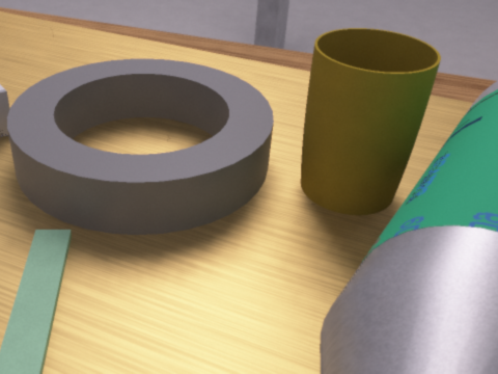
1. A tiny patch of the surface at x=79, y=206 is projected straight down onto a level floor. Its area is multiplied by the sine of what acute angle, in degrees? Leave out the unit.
0
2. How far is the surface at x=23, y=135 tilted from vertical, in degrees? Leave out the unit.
90
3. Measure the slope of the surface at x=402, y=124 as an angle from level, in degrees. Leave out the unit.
88
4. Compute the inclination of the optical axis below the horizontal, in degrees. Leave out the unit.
34
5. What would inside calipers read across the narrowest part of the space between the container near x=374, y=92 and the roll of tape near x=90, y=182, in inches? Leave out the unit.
0.5
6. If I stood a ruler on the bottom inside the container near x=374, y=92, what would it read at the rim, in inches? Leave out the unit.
2.4
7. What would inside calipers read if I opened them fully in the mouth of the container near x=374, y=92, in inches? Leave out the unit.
1.7
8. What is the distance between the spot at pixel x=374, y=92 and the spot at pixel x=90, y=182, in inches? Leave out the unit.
4.1
